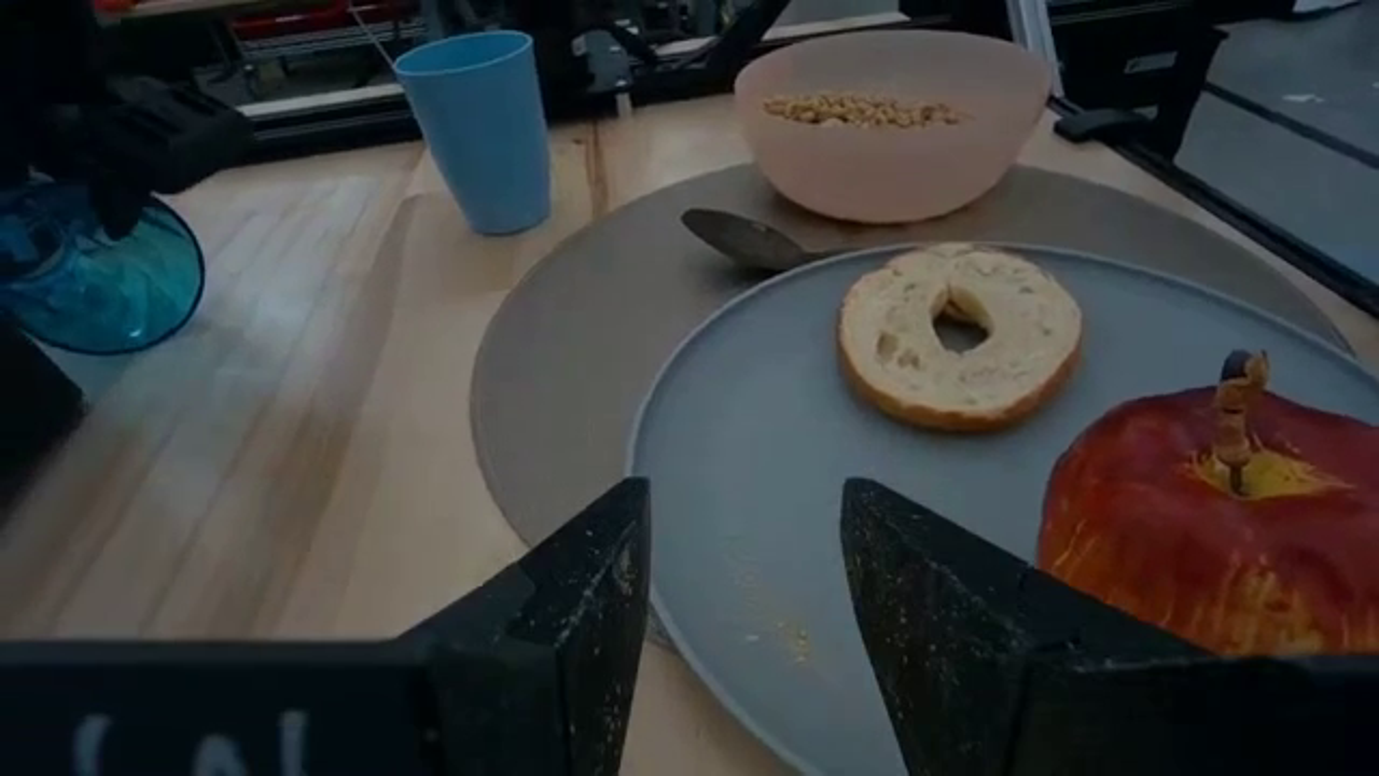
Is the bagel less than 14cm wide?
Yes.
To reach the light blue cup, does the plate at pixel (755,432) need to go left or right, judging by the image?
left
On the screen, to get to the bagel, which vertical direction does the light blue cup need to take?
down
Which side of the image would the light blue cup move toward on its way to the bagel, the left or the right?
right
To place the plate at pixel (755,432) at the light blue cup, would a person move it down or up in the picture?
up
